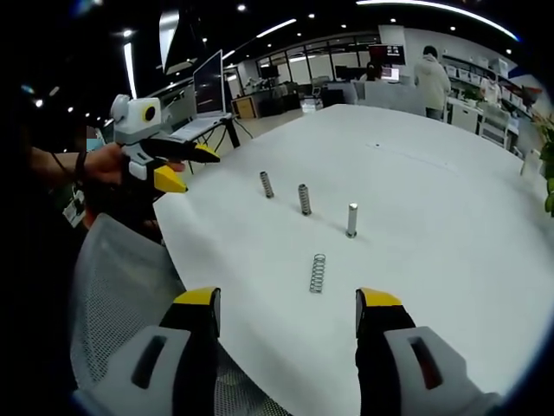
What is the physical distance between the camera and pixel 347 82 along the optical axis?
3.59 m

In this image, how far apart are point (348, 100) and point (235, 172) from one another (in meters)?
4.48

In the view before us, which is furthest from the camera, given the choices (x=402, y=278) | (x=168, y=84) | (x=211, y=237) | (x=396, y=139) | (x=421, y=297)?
(x=168, y=84)

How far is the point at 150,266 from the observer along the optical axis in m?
0.27

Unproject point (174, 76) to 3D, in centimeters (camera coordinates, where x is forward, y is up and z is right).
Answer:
(383.3, 428.9, -348.1)

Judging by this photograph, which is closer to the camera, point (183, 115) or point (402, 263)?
point (402, 263)

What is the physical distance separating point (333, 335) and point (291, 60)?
6407 mm

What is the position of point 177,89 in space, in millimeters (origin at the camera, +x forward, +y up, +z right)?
(4107, 3868, -3391)

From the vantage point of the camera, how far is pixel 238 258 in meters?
0.28

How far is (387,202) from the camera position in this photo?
29.9 centimetres

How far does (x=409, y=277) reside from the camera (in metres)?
0.19

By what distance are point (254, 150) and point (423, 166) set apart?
0.54 m

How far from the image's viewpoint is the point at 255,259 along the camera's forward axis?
272 millimetres

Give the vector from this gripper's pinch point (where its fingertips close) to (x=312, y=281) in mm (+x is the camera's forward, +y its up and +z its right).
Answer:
(99, -28, 33)

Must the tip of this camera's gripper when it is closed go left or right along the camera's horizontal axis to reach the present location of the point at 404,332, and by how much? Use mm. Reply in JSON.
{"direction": "right", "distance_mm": 44}

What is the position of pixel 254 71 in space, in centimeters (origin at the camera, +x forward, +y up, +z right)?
(458.6, 451.4, -94.0)

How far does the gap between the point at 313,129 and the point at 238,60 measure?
6.08 m

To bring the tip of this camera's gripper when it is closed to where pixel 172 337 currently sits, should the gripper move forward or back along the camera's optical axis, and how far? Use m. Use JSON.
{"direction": "back", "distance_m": 0.075}

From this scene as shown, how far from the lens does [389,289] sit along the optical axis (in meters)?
0.19

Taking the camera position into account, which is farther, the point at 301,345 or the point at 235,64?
the point at 235,64

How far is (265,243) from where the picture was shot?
0.960ft

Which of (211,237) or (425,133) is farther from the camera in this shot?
(425,133)

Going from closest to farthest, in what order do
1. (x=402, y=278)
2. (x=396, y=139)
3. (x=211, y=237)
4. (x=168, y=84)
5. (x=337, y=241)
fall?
1. (x=402, y=278)
2. (x=337, y=241)
3. (x=211, y=237)
4. (x=396, y=139)
5. (x=168, y=84)

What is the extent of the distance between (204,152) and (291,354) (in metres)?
0.30

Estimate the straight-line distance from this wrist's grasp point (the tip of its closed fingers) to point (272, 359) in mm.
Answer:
109

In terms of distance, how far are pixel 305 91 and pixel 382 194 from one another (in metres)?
5.69

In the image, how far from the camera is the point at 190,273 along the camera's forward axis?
0.27m
